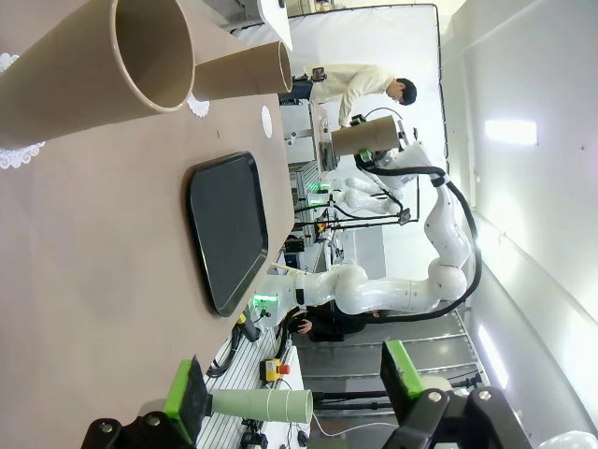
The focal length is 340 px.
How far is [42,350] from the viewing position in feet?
0.701

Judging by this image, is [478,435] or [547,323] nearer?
[478,435]

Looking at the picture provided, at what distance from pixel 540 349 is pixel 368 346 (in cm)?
210.9

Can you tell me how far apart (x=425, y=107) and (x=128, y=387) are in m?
3.837

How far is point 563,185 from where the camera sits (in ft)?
6.199

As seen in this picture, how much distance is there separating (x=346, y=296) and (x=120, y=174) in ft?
2.775

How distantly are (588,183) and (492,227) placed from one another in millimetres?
1651

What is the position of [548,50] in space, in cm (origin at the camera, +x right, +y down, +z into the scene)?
(186.0, -131.5, 174.8)

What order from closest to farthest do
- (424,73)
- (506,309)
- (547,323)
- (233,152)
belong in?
(233,152), (547,323), (506,309), (424,73)

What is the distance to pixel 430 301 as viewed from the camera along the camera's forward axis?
101.9cm

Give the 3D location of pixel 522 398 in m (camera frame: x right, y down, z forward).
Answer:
(2.050, 1.540, 2.303)

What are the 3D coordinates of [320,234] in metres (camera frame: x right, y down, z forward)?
(0.193, 0.049, 2.855)

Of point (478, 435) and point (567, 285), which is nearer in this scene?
point (478, 435)

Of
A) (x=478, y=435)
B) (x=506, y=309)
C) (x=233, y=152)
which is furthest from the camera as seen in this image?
(x=506, y=309)

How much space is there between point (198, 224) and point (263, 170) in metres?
0.367

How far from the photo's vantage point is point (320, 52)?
3093 mm

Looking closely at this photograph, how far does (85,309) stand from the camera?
0.898 feet

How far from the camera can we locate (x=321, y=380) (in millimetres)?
3551

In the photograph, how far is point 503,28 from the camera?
7.571ft

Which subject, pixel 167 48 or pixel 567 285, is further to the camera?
pixel 567 285

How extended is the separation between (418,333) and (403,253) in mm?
1179

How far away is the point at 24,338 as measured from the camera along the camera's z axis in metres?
0.198

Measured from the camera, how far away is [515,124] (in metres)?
2.512
